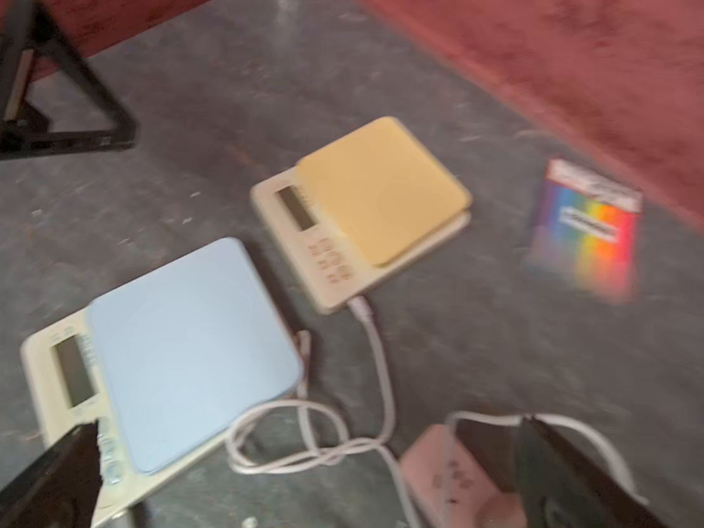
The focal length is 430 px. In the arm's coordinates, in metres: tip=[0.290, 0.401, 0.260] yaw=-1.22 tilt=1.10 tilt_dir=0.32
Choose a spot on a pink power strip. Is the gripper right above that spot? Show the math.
Pink power strip: at (431, 462)
Spot straight below the gripper: (282, 517)
Error right in the picture ≈ 0.101 m
Error up in the picture ≈ 0.029 m
Picture right, in the arm's axes = (cos(yaw), sin(yaw)) = (cos(-1.22), sin(-1.22)) = (0.344, -0.939)
Picture up, in the arm's axes = (-sin(yaw), cos(yaw)) = (0.939, 0.344)
Move = error right * picture right + error up * picture up = 0.101 * (0.344, -0.939) + 0.029 * (0.939, 0.344) = (0.062, -0.085) m
New position = tip + move = (0.290, 0.401) + (0.062, -0.085) = (0.352, 0.316) m
Length of the move = sqrt(0.062^2 + (-0.085)^2) = 0.105 m
Lined up (within 0.02 m)? 0.105 >= 0.02, so no
